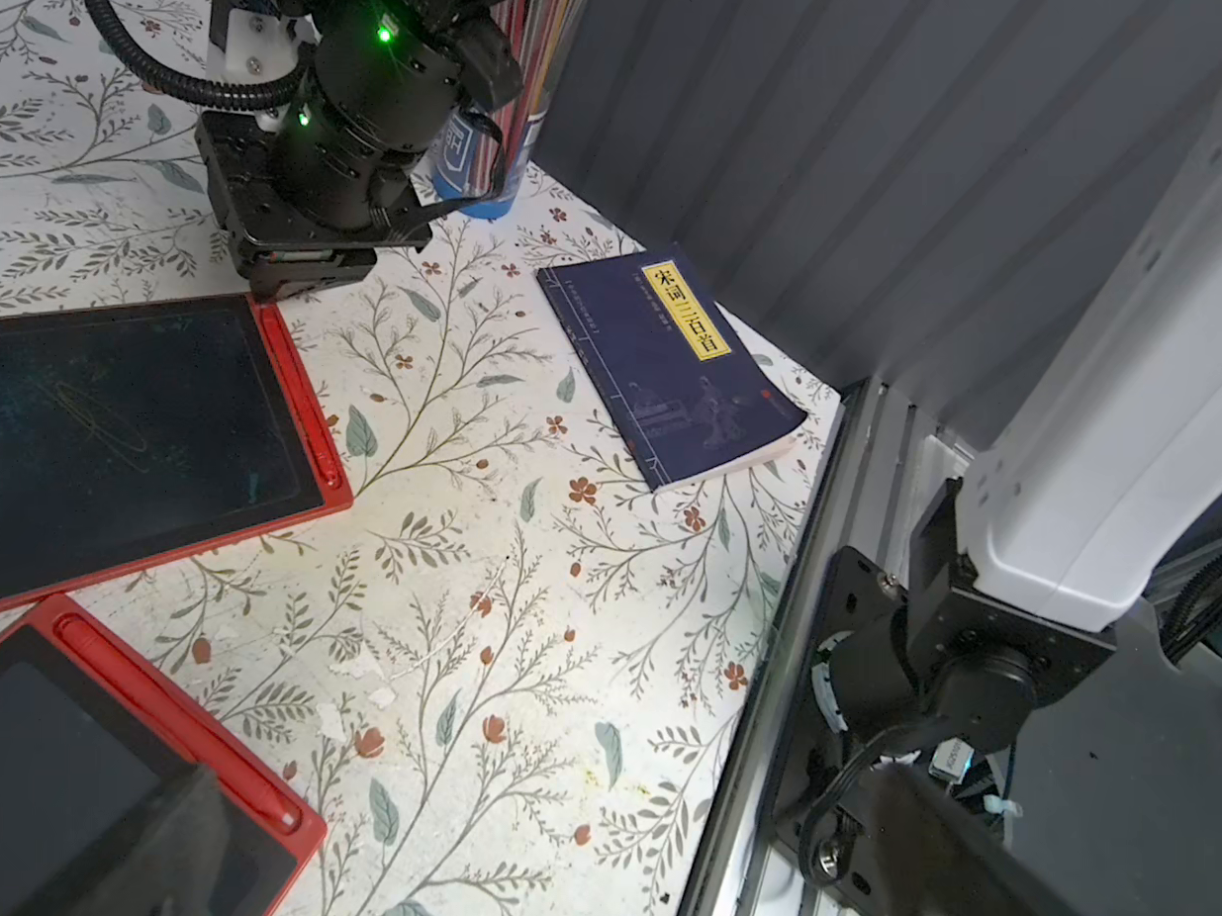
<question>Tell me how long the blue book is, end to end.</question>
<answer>18.6 centimetres</answer>
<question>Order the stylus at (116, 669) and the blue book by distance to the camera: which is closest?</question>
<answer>the stylus</answer>
